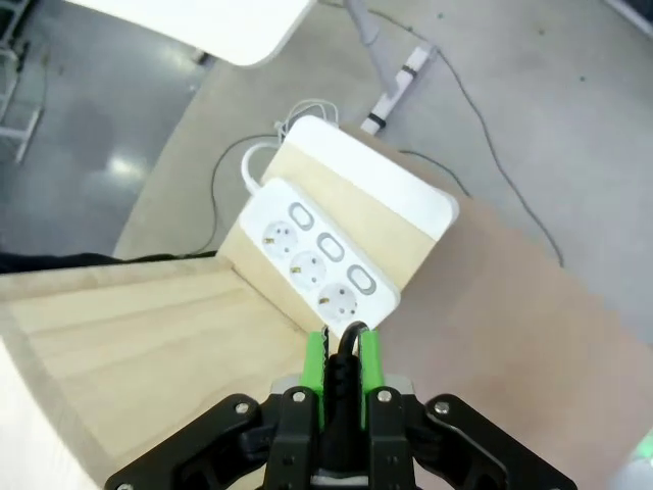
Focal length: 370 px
### How much distance separates the camera from the spot at pixel 150,100, in cm?
177.9 centimeters

### Can you tell how far the power strip at pixel 321,260 is from the camera, in cm?
34.6 centimeters

### Could you estimate how far the spot at pixel 551,439 is from the camera, in cm?
35.8 centimeters

### distance camera the spot at pixel 402,126
I need it in cm.
129.9 centimeters

### Range to the spot at pixel 58,161, in cm?
210.8 centimeters

